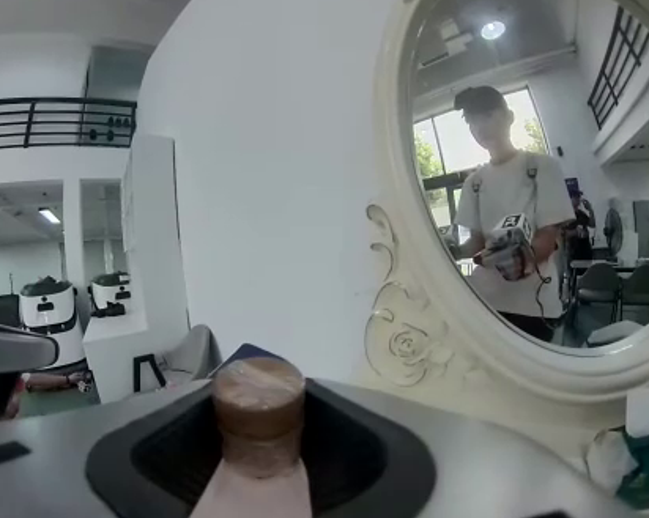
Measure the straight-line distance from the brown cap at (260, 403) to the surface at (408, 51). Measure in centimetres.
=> Approximately 47.3 cm.
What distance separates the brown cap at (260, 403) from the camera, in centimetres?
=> 7.1 cm from the camera.
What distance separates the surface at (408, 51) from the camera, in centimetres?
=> Approximately 30.8 cm.
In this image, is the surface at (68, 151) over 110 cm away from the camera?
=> yes
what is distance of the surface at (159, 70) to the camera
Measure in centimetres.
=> Close to 140.9 cm.
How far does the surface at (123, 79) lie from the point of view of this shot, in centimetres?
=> Around 234.7 cm.
